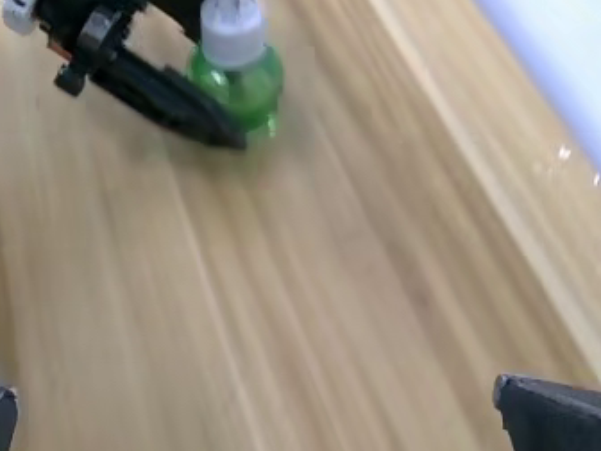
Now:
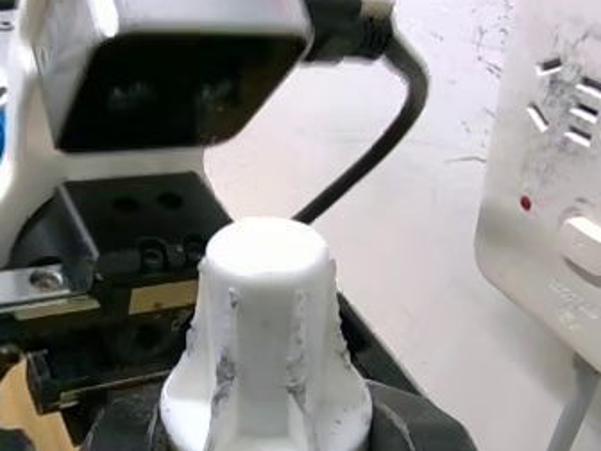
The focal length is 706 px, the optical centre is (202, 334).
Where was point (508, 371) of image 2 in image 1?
out of view
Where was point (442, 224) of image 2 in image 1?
out of view
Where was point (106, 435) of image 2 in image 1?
on the gripper
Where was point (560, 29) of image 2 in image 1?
out of view
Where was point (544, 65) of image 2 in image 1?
out of view
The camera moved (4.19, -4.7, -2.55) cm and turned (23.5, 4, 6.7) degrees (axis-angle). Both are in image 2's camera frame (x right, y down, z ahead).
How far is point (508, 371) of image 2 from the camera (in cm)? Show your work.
Match in image 1: out of view, so can't triangulate
Estimated depth: about 28.7 cm
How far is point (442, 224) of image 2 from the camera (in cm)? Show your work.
Match in image 1: out of view, so can't triangulate
Estimated depth: about 30.3 cm
